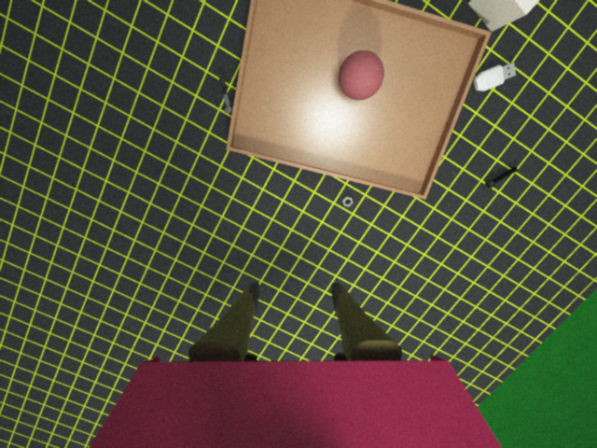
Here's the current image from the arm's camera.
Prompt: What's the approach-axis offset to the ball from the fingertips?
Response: 11.8 centimetres

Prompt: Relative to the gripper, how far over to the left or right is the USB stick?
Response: 18.7 centimetres to the right

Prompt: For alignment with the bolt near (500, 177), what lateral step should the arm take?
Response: 21.4 centimetres to the right

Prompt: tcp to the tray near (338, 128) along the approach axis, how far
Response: 15.6 centimetres

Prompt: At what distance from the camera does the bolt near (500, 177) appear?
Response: 30.6 centimetres

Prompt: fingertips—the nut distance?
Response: 16.3 centimetres

